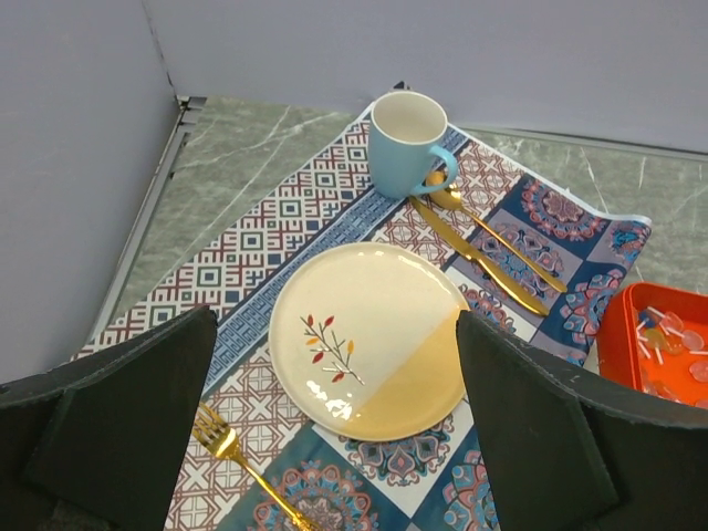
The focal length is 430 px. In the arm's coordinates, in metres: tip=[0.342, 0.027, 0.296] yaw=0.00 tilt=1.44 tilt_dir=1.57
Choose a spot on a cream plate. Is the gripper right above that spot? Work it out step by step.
Cream plate: pixel (362, 336)
Going straight down, the gripper lands at: (320, 454)
Gap right in the image ≈ 0.035 m
Gap up in the image ≈ 0.110 m
Image right, in the arm's axes = (cos(yaw), sin(yaw)) = (cos(0.00), sin(0.00)) = (1.000, 0.000)
Image up, in the arm's axes = (-sin(yaw), cos(yaw)) = (0.000, 1.000)
Move = gap right · image right + gap up · image up = 0.035 · (1.000, 0.000) + 0.110 · (0.000, 1.000) = (0.035, 0.110) m
Goal = tip + move = (0.342, 0.027) + (0.035, 0.110) = (0.377, 0.137) m
Distance to move = √(0.035² + 0.110²) = 0.115 m
Lined up (within 0.02 m)? 0.115 ≥ 0.02, so no
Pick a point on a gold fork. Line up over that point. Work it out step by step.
Gold fork: pixel (212, 431)
Going straight down, the gripper lands at: (320, 454)
Gap right in the image ≈ -0.098 m
Gap up in the image ≈ 0.015 m
Image right, in the arm's axes = (cos(yaw), sin(yaw)) = (cos(0.00), sin(0.00)) = (1.000, 0.000)
Image up, in the arm's axes = (-sin(yaw), cos(yaw)) = (0.000, 1.000)
Move = gap right · image right + gap up · image up = -0.098 · (1.000, 0.000) + 0.015 · (0.000, 1.000) = (-0.098, 0.015) m
Goal = tip + move = (0.342, 0.027) + (-0.098, 0.015) = (0.244, 0.042) m
Distance to move = √((-0.098)² + 0.015²) = 0.099 m
Lined up before moving (within 0.02 m)? 0.099 ≥ 0.02, so no
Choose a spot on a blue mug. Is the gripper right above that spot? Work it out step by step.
Blue mug: pixel (409, 122)
Going straight down, the gripper lands at: (320, 454)
Gap right in the image ≈ 0.080 m
Gap up in the image ≈ 0.339 m
Image right, in the arm's axes = (cos(yaw), sin(yaw)) = (cos(0.00), sin(0.00)) = (1.000, 0.000)
Image up, in the arm's axes = (-sin(yaw), cos(yaw)) = (0.000, 1.000)
Move = gap right · image right + gap up · image up = 0.080 · (1.000, 0.000) + 0.339 · (0.000, 1.000) = (0.080, 0.339) m
Goal = tip + move = (0.342, 0.027) + (0.080, 0.339) = (0.422, 0.366) m
Distance to move = √(0.080² + 0.339²) = 0.348 m
Lined up (within 0.02 m)? 0.348 ≥ 0.02, so no
